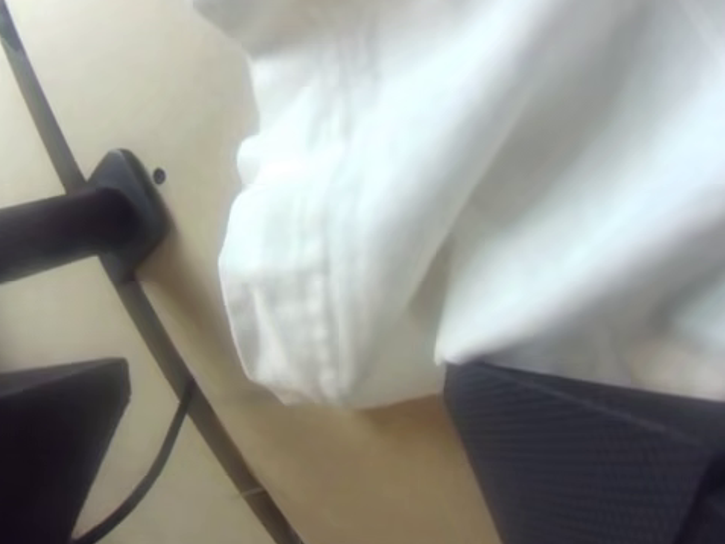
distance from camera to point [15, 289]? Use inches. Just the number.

11.2

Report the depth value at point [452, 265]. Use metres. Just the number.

0.127

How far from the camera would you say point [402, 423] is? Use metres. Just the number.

0.177

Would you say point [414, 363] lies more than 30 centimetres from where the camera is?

No.

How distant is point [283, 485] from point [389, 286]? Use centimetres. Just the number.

13.4

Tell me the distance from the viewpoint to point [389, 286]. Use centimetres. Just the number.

12.3

